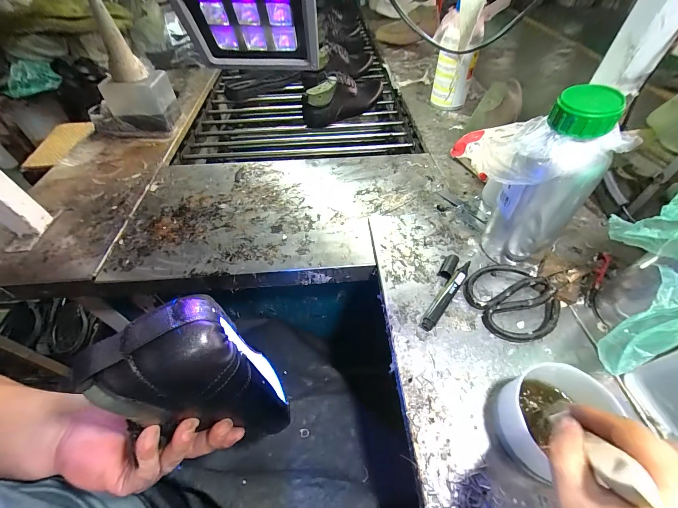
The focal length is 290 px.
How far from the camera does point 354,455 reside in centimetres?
41.5

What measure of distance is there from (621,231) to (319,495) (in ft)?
1.475

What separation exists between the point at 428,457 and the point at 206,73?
1.267 metres

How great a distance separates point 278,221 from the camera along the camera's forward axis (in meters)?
0.504

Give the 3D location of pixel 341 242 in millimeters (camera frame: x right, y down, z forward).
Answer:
(4, -18, 469)

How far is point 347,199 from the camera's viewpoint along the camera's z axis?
536 mm

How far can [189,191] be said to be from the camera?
57.1 cm

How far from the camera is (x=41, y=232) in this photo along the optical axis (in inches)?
19.63

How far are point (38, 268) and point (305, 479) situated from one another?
1.702 feet

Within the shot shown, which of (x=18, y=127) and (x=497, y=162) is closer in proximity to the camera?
(x=497, y=162)

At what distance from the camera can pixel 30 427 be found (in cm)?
24.8

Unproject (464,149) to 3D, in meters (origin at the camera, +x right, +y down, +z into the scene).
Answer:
(0.248, -0.208, 0.576)

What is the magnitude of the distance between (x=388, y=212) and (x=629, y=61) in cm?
34.4

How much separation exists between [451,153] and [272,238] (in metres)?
0.410

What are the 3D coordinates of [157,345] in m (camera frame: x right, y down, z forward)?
(-0.115, 0.058, 0.184)

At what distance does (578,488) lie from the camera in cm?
15.9

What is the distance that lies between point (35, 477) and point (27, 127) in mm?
2630

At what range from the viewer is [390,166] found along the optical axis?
603 millimetres

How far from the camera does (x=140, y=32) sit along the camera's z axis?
6.292ft

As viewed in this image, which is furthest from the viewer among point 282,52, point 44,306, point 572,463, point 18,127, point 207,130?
point 18,127

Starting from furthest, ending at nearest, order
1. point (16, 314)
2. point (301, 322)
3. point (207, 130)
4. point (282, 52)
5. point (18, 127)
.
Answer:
point (18, 127), point (16, 314), point (207, 130), point (301, 322), point (282, 52)

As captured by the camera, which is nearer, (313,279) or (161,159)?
(313,279)

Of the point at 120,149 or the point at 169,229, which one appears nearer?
the point at 169,229
